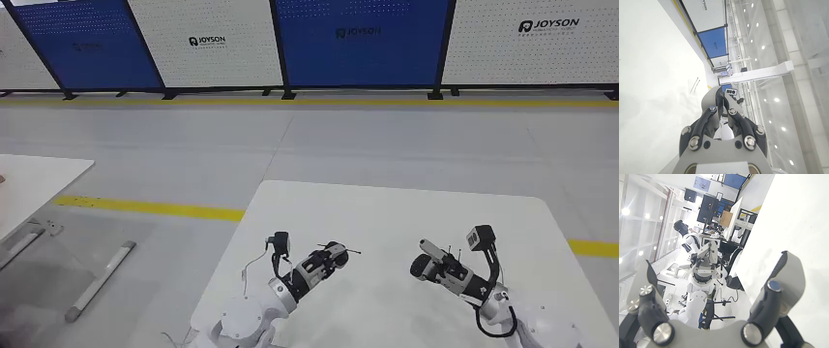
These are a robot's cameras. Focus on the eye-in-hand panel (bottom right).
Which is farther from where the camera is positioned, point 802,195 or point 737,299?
point 737,299

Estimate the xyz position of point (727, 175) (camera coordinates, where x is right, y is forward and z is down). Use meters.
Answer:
(0.152, 4.090, -3.133)

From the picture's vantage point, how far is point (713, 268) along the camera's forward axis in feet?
1.123

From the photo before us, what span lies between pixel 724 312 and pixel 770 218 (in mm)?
2872

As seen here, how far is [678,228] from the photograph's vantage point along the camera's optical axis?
5.842 ft

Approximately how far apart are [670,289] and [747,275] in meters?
5.590

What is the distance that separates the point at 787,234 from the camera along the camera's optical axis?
349mm

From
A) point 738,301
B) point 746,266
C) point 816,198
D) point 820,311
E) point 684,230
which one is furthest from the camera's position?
point 738,301

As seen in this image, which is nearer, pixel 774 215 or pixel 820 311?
pixel 820 311

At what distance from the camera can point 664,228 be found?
5538 mm

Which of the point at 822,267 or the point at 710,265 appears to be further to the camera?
the point at 710,265

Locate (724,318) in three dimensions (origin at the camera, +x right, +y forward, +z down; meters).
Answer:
(0.015, 2.402, 1.117)

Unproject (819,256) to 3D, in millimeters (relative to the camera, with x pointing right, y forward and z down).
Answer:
(180, 242, -10)

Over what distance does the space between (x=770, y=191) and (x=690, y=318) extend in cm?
68.3

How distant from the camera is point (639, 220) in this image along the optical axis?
4.252 meters

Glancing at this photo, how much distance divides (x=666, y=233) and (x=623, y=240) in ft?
6.577

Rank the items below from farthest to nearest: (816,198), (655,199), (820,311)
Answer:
(655,199), (816,198), (820,311)

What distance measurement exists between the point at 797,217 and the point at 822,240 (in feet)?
0.376

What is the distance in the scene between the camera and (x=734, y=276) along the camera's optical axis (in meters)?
1.975

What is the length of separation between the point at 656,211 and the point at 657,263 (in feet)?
8.244

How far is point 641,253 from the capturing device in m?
4.851

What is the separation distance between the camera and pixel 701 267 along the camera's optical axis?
13.24 inches

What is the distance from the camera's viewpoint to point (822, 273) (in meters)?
0.227
